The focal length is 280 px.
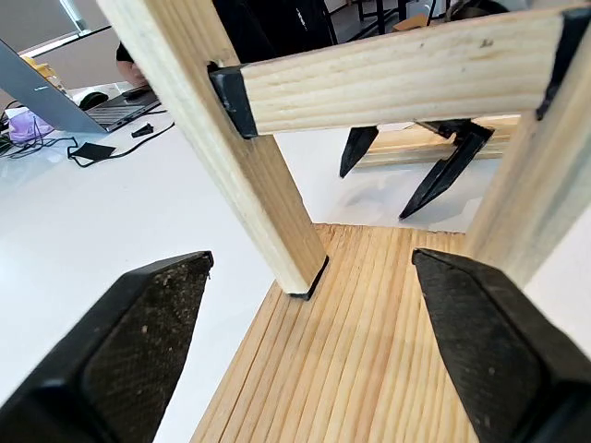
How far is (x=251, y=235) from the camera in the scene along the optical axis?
0.516ft

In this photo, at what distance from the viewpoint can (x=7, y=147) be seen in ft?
2.553

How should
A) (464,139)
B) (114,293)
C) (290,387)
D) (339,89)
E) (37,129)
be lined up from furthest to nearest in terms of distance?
1. (37,129)
2. (464,139)
3. (290,387)
4. (339,89)
5. (114,293)

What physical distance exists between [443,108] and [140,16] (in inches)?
4.12

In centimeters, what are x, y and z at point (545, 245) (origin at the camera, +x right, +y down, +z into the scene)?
(9.4, 0.3, 10.9)

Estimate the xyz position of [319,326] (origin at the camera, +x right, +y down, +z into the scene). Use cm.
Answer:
(1.0, 5.2, 16.6)

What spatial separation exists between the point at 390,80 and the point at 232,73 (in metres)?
0.060

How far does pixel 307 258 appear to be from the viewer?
176 mm

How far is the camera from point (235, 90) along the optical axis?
11.2 cm

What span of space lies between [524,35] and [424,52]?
0.026 meters

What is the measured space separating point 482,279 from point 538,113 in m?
0.064

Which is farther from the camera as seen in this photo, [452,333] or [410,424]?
[410,424]

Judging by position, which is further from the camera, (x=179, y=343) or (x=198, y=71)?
(x=198, y=71)

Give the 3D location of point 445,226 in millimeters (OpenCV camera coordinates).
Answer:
(119, -10, 234)

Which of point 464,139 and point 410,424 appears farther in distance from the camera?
point 464,139

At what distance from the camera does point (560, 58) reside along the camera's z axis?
2.96 inches

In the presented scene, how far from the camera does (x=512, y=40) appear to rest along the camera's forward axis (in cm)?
7.6

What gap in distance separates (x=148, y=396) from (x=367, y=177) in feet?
0.952

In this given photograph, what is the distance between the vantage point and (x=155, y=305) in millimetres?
66

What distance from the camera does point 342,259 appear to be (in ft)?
0.649

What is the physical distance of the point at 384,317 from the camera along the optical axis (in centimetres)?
16.0

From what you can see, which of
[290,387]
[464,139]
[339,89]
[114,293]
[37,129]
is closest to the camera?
[114,293]

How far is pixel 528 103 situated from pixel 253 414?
0.168 meters
